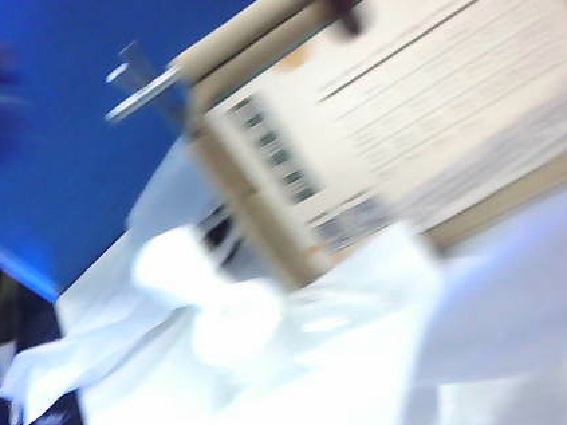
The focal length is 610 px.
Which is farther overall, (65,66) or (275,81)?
(65,66)

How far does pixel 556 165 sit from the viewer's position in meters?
0.297

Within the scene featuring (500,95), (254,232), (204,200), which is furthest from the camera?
(204,200)

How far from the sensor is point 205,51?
0.291 m

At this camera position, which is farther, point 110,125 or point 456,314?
point 110,125

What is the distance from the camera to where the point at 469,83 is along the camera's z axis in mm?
281

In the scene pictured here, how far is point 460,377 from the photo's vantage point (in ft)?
0.902

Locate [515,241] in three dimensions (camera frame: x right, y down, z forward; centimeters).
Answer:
(11.4, 1.5, 31.0)

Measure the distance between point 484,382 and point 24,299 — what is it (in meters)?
0.801

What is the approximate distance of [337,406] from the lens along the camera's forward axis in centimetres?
28.5

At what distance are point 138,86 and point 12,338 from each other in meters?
0.743

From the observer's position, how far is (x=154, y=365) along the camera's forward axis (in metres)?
0.390

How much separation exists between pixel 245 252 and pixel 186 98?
0.450 ft

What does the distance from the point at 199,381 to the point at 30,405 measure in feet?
0.411

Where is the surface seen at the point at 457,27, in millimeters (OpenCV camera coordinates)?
(75, -80, 271)

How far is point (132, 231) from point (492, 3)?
0.955 ft

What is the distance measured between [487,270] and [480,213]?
0.092ft

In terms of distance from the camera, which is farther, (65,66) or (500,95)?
(65,66)

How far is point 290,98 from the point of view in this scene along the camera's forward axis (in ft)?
0.968

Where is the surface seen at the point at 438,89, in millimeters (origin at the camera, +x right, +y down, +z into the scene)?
(71, -56, 283)

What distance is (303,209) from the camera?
31.8 cm

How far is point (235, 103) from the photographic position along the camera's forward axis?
300 mm

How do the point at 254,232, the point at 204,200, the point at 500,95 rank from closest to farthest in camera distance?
the point at 500,95
the point at 254,232
the point at 204,200
